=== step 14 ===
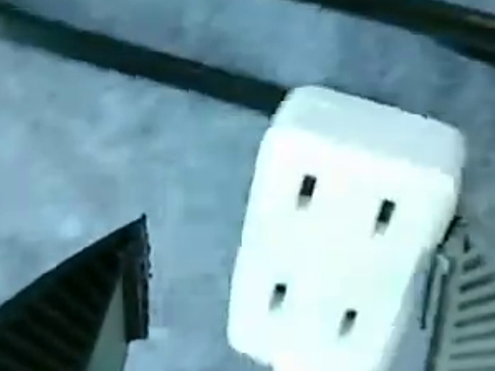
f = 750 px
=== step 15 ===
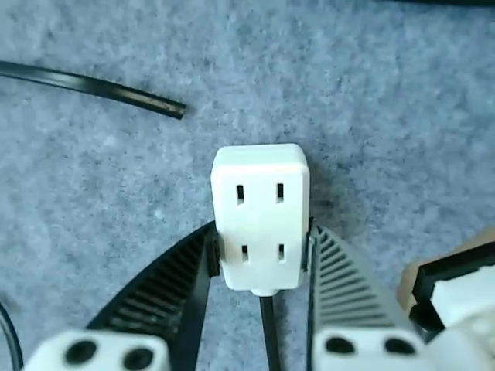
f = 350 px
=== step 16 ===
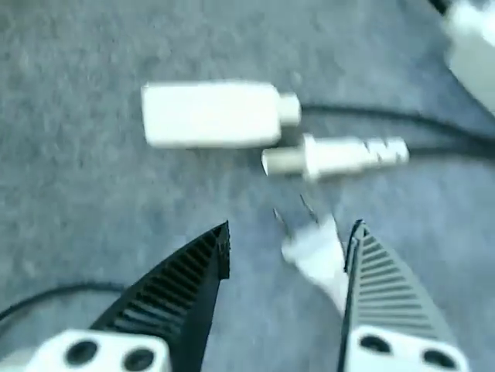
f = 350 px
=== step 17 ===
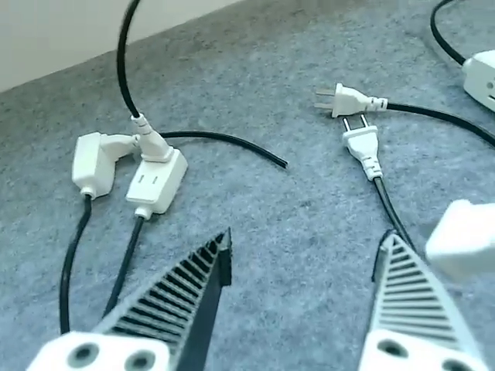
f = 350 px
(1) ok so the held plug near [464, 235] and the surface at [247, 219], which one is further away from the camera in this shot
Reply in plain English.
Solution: The farther one is the surface at [247, 219].
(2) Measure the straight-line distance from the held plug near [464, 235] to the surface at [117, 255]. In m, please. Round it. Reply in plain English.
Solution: It's about 0.22 m.
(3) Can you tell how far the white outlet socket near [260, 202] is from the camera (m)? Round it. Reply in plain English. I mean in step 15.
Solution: Estimated at 0.11 m.
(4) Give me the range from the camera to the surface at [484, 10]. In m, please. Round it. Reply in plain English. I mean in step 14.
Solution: Estimated at 0.12 m.
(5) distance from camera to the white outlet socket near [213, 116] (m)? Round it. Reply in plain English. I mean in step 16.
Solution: I'd say 0.12 m.
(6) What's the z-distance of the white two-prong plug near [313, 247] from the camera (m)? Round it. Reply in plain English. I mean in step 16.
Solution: Depth: 0.14 m.
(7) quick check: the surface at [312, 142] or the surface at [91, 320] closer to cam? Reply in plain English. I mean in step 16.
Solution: The surface at [312, 142], I think.
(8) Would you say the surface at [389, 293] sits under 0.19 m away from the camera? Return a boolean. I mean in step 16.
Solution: True
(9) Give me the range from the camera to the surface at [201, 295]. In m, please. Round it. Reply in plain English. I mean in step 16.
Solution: 0.10 m.
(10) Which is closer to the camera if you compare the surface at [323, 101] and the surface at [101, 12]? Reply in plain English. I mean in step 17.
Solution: Looks like the surface at [323, 101].
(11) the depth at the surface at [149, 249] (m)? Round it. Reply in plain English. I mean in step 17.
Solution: Roughly 0.24 m from the viewpoint.
